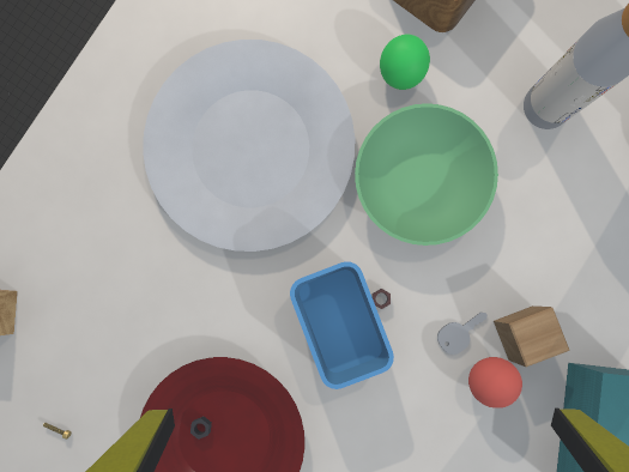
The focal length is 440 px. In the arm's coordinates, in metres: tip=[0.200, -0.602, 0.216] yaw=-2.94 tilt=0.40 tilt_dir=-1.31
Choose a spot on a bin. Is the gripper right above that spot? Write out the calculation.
Bin: at (342, 325)
Going straight down, the gripper lands at: (340, 325)
Offset right in the picture ~ 0.002 m
Offset up in the picture ~ 0.001 m
Picture right, in the arm's axes = (cos(yaw), sin(yaw)) = (cos(-2.94), sin(-2.94)) = (-0.980, -0.200)
Picture up, in the arm's axes = (-sin(yaw), cos(yaw)) = (0.200, -0.980)
Move = offset right * picture right + offset up * picture up = 0.002 * (-0.980, -0.200) + 0.001 * (0.200, -0.980) = (-0.002, -0.001) m
New position = tip + move = (0.200, -0.602) + (-0.002, -0.001) = (0.198, -0.603) m
Distance to move = sqrt((-0.002)**2 + (-0.001)**2) = 0.002 m
Lined up (within 0.02 m)? 0.002 < 0.02, so yes
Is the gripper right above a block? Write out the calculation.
Block: at (531, 336)
Going straight down, the gripper lands at: (340, 325)
Offset right in the picture ~ 0.155 m
Offset up in the picture ~ -0.006 m
Picture right, in the arm's axes = (cos(yaw), sin(yaw)) = (cos(-2.94), sin(-2.94)) = (-0.980, -0.200)
Picture up, in the arm's axes = (-sin(yaw), cos(yaw)) = (0.200, -0.980)
Move = offset right * picture right + offset up * picture up = 0.155 * (-0.980, -0.200) + (-0.006) * (0.200, -0.980) = (-0.153, -0.025) m
New position = tip + move = (0.200, -0.602) + (-0.153, -0.025) = (0.047, -0.627) m
Distance to move = sqrt((-0.153)**2 + (-0.025)**2) = 0.155 m
Lined up (within 0.02 m)? 0.155 >= 0.02, so no
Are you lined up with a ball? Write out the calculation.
Ball: at (495, 382)
Going straight down, the gripper lands at: (340, 325)
Offset right in the picture ~ 0.125 m
Offset up in the picture ~ -0.044 m
Picture right, in the arm's axes = (cos(yaw), sin(yaw)) = (cos(-2.94), sin(-2.94)) = (-0.980, -0.200)
Picture up, in the arm's axes = (-sin(yaw), cos(yaw)) = (0.200, -0.980)
Move = offset right * picture right + offset up * picture up = 0.125 * (-0.980, -0.200) + (-0.044) * (0.200, -0.980) = (-0.131, 0.018) m
New position = tip + move = (0.200, -0.602) + (-0.131, 0.018) = (0.069, -0.584) m
Distance to move = sqrt((-0.131)**2 + 0.018**2) = 0.132 m
Lined up (within 0.02 m)? 0.132 >= 0.02, so no
